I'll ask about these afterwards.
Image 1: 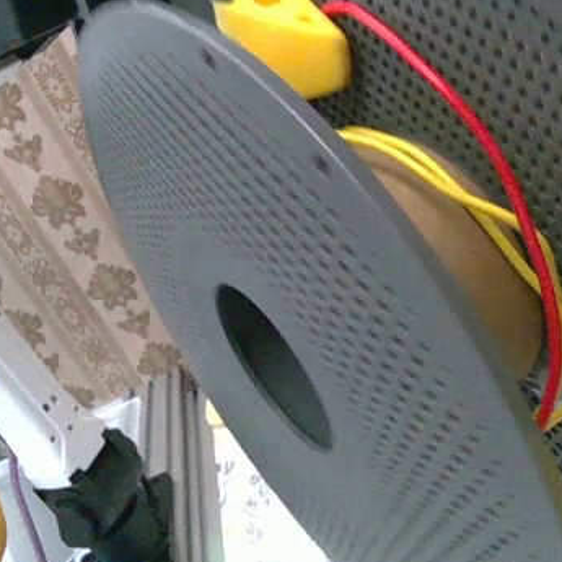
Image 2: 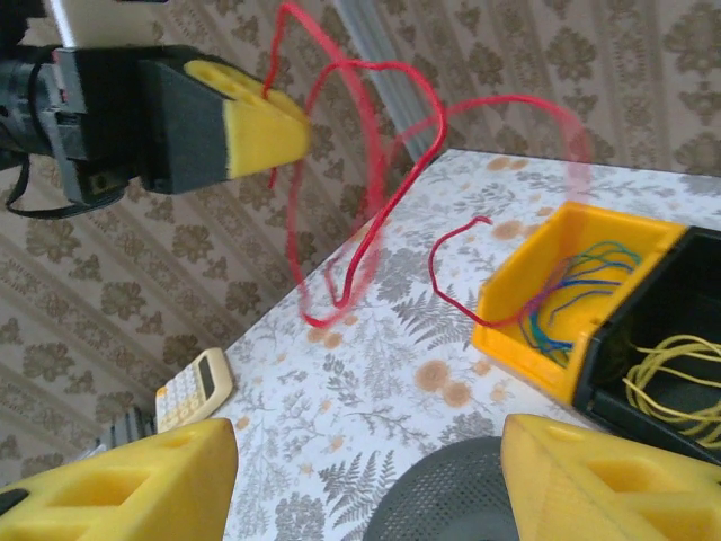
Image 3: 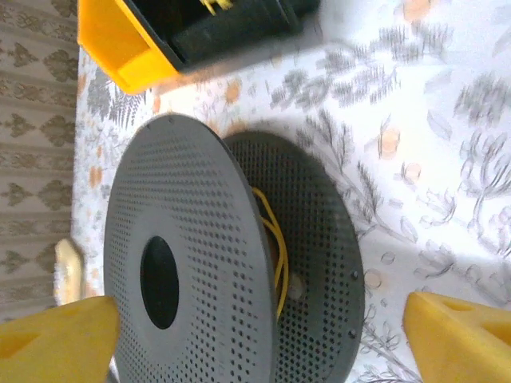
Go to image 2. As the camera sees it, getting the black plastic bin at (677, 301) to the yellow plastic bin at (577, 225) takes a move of 2 in left, 3 in up and 3 in forward.
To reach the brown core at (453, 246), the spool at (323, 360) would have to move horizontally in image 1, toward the right.
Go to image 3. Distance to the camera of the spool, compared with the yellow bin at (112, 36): closer.
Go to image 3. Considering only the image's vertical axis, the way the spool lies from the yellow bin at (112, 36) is down.
